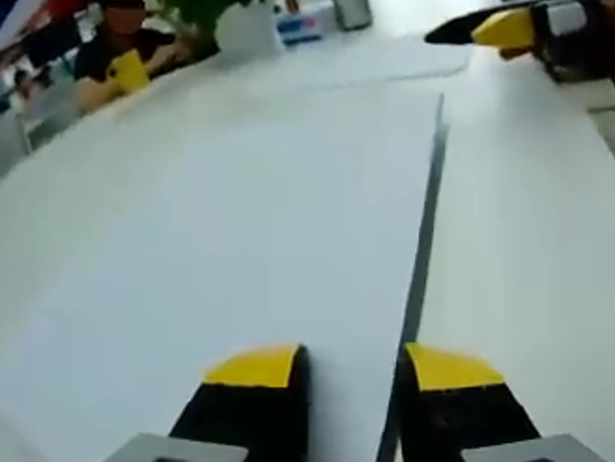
I'd like the distance from the camera to the spot at pixel x=43, y=131. I need it in millimeters. Leave out the unit.
=> 1885
I'd like the distance from the camera to the white counter near x=554, y=249. I need it in millimeters. Leave out the unit.
=> 146
I'd like the distance from the camera to the spot at pixel x=113, y=165. I need it in millimeters. Leave out the unit.
=> 471
I'd like the distance from the camera to the spot at pixel x=206, y=395. I need it in millimeters. Leave out the unit.
=> 88
I'd like the distance from the camera to the spot at pixel x=15, y=182. I need it in millimeters. Leave out the unit.
=> 686
I'd like the distance from the camera to the spot at pixel x=307, y=251. I need it in millimeters. Leave out the unit.
=> 174
Give the depth of the spot at pixel x=143, y=135 relative to the camera. I need it in millimeters. Leave out the unit.
=> 549
Camera distance of the spot at pixel x=556, y=79? I need it in millimeters. Leave out the unit.
=> 275
